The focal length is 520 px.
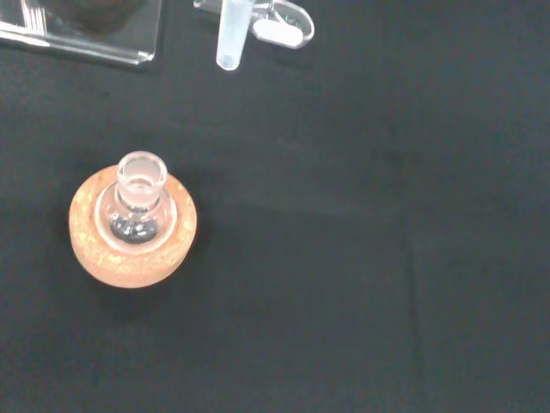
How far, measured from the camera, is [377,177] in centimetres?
44.7

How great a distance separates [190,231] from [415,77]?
28.8 cm

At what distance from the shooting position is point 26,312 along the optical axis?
0.323 meters

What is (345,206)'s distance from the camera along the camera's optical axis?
42.5cm

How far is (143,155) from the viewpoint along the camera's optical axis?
0.287 metres

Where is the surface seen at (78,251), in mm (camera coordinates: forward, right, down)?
(327, -123, 28)

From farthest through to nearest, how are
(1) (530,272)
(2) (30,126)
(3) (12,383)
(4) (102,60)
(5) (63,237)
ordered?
(1) (530,272), (4) (102,60), (2) (30,126), (5) (63,237), (3) (12,383)

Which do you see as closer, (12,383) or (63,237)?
(12,383)

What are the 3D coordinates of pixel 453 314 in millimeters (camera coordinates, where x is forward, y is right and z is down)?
(417, 139, 85)

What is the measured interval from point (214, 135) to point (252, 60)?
0.282 ft

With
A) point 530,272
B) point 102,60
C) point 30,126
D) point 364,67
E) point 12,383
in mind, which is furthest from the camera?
point 364,67

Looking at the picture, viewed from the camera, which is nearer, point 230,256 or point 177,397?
point 177,397

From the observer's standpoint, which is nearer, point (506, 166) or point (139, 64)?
point (139, 64)

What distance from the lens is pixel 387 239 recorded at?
0.425 m

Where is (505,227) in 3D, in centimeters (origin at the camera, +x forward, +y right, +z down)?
(46.9, 20.2, 1.8)

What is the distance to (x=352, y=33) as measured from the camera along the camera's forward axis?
0.505 metres

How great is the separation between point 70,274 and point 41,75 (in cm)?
15.4

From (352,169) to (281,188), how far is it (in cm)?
6.9

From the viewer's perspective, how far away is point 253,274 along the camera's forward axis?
0.378 m

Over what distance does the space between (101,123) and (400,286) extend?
0.847ft

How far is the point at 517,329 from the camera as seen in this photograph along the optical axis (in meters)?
0.429

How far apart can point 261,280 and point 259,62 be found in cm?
19.6

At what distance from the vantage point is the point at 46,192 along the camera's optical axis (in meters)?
0.356
